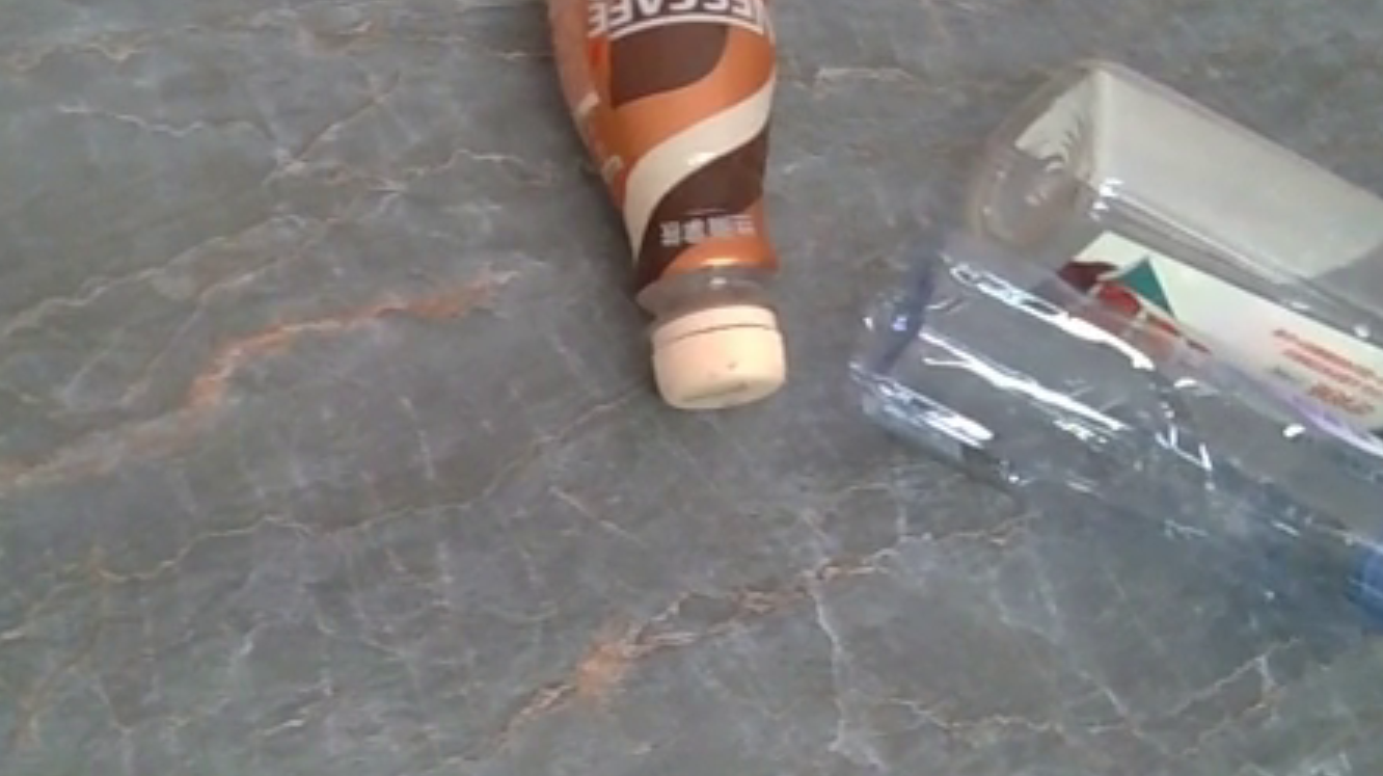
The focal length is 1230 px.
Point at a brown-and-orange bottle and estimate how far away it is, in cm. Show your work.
Pixel: (665, 45)
Edge pixels: (571, 113), (774, 79)
Span in pixels = sqrt((774 - 571)^2 + (113 - 79)^2) = 206 px
Actual span ≈ 5.3 cm
Depth = focal length * actual span / span in pixels = 1230 * 5.3 / 206 = 31.6 cm
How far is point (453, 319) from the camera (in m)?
0.31
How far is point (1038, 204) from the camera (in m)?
0.33
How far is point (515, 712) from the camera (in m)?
0.28
